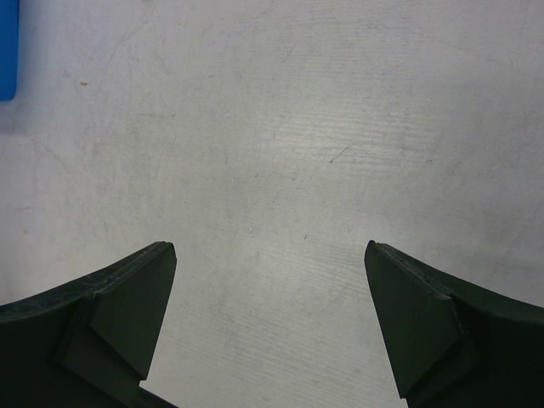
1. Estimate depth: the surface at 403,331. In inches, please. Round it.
4 inches
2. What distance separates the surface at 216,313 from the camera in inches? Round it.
13 inches
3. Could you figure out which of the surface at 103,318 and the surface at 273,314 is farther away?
the surface at 273,314
